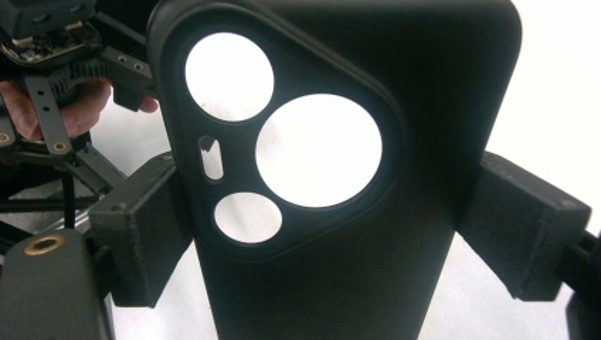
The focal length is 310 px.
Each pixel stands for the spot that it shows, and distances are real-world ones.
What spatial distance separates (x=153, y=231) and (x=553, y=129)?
264 mm

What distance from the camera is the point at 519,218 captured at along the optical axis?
70 mm

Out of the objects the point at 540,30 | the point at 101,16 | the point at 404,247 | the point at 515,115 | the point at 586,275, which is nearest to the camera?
the point at 586,275

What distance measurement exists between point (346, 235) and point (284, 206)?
0.020 m

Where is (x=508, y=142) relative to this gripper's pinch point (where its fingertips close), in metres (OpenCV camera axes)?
(0.142, -0.026, 0.109)

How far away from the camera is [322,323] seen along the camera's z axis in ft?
0.342

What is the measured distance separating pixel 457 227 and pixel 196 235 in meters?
0.076

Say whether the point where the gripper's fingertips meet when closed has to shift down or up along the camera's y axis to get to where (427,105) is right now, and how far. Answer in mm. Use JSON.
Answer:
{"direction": "up", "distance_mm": 22}

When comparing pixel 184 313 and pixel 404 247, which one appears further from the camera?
pixel 184 313

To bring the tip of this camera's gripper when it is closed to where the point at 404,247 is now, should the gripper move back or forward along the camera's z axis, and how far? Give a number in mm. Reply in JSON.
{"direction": "back", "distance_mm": 21}

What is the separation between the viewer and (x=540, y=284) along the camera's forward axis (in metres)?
0.069

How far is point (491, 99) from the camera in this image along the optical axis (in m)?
0.073

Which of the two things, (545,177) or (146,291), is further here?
(545,177)

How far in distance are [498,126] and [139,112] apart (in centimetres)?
36.8

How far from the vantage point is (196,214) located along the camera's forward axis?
0.281 feet

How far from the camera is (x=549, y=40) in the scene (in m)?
0.269

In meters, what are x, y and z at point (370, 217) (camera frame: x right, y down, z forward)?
(0.020, 0.013, 0.087)

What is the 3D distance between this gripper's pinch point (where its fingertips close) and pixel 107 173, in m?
0.122

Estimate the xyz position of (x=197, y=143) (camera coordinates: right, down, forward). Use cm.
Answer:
(-2.6, -0.7, 7.8)

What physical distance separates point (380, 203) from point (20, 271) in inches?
3.13

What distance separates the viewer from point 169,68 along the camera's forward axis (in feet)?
0.231

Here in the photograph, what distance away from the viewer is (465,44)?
66 millimetres

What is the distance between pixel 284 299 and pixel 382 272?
32mm

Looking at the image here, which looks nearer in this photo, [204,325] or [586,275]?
[586,275]

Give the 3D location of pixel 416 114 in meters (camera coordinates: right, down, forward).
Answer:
(0.028, -0.013, 0.073)

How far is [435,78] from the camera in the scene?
0.069 metres

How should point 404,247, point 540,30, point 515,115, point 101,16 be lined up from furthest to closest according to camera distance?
point 540,30, point 515,115, point 101,16, point 404,247
